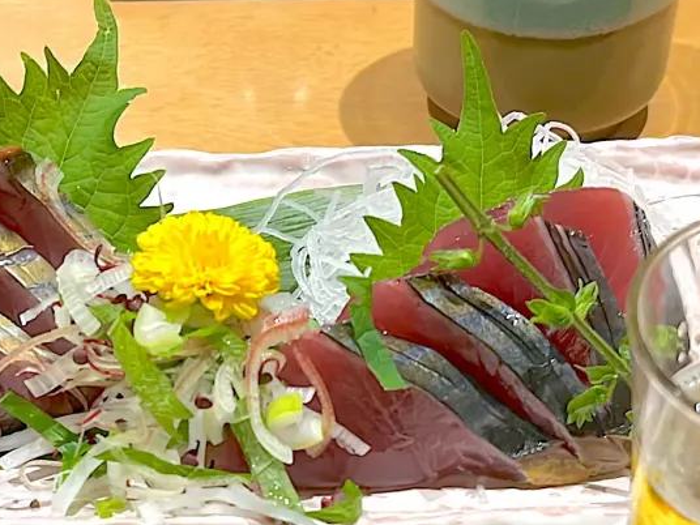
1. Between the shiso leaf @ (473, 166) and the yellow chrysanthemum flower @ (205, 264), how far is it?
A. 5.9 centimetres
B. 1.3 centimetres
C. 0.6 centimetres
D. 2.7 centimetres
A
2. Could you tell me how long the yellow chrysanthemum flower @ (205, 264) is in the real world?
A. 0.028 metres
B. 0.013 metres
A
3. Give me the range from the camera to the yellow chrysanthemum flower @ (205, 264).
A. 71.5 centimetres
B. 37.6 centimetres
B
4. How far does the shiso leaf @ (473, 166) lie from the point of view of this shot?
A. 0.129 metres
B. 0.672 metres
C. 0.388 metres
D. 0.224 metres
C
